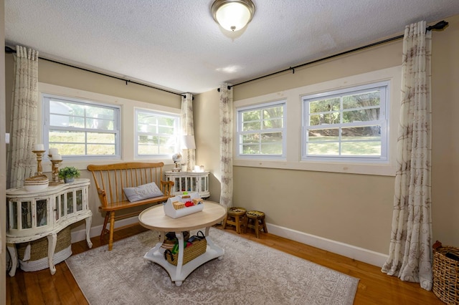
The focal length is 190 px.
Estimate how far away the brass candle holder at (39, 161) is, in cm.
213.3
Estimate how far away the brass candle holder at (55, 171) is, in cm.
229.7
